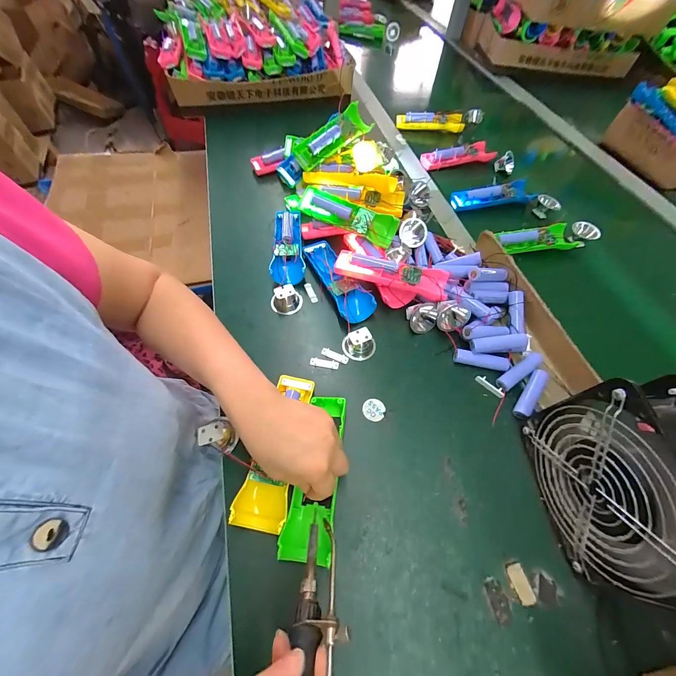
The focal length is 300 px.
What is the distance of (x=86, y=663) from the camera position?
6.31 inches

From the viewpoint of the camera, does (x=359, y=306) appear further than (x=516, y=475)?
Yes

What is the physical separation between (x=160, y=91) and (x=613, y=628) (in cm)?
265.1

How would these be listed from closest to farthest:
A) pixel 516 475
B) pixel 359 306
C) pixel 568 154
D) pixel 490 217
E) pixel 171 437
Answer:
pixel 171 437 → pixel 516 475 → pixel 359 306 → pixel 490 217 → pixel 568 154

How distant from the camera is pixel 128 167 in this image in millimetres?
919

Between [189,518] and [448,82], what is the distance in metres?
1.359

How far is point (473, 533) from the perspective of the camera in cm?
29.7

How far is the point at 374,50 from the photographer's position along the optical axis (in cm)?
111.4

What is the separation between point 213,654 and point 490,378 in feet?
1.377

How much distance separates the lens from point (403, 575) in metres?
0.278

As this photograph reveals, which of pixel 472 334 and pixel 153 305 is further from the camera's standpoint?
pixel 472 334

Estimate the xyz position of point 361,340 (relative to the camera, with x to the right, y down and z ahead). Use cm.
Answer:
(2.9, 0.3, 38.2)

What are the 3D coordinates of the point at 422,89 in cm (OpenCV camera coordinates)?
(50.1, -146.4, 176.1)

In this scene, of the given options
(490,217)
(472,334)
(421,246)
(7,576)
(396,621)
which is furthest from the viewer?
(490,217)

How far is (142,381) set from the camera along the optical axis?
22.1cm

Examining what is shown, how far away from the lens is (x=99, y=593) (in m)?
0.169

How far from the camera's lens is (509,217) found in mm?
584

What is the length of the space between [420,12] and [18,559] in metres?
1.992

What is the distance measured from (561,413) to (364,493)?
20.5 cm

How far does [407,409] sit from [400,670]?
22.3 centimetres

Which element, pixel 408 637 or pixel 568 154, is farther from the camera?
pixel 568 154

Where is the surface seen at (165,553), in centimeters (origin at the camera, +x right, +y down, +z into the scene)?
(-12.7, 15.8, 22.0)

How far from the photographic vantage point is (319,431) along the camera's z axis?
0.842ft
